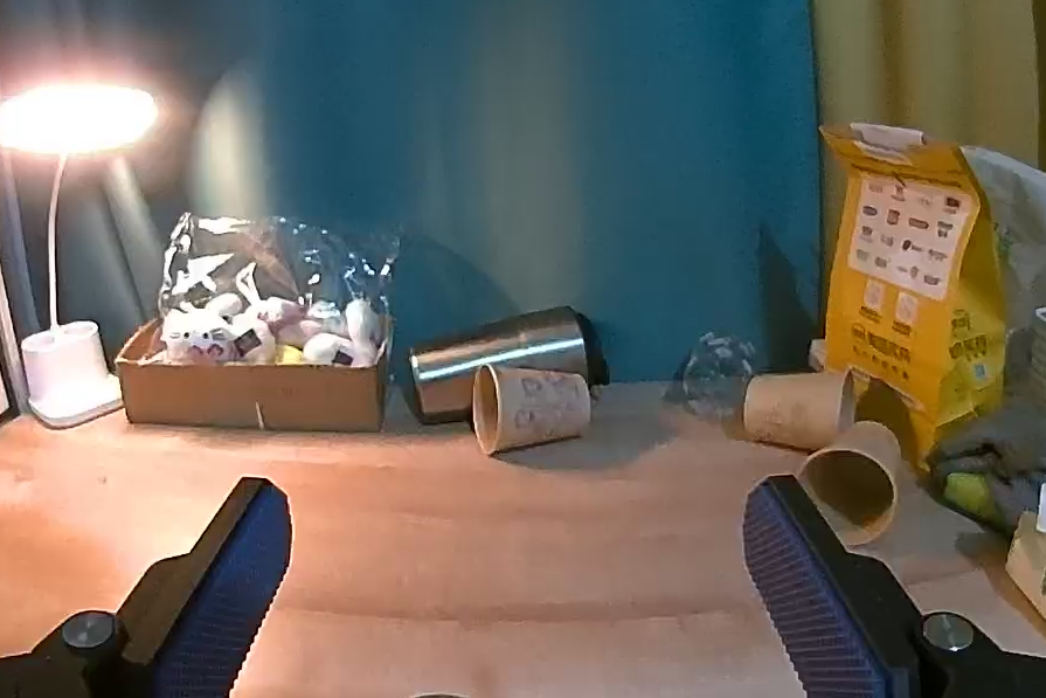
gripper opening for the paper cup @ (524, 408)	61 millimeters
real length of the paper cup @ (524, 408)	100 millimeters
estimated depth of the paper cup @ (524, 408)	567 millimeters
